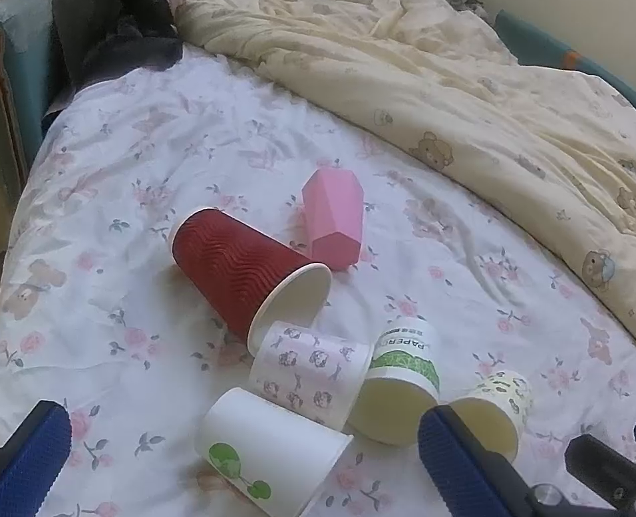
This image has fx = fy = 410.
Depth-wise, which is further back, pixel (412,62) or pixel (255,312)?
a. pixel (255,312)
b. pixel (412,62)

b.

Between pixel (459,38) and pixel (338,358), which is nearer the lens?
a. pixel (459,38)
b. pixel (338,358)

b.

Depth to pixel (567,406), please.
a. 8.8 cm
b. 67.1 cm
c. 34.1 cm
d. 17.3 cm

c.

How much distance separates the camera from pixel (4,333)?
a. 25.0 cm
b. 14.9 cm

a.

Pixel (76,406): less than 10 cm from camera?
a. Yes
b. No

b.

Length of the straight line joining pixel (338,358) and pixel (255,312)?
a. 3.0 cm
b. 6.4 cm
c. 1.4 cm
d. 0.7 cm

b.

